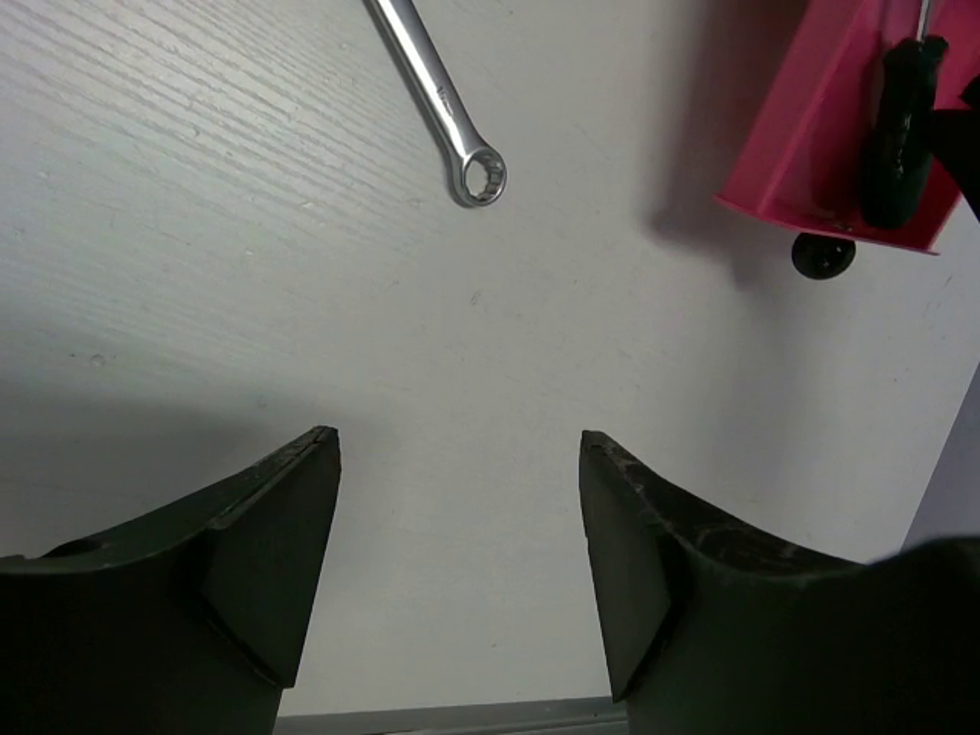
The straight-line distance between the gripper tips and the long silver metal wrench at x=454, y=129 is 13.7 centimeters.
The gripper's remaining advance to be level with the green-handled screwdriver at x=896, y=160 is 19.5 centimeters.
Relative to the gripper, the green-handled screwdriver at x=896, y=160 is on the right.
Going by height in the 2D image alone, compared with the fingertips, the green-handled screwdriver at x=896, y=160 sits higher.
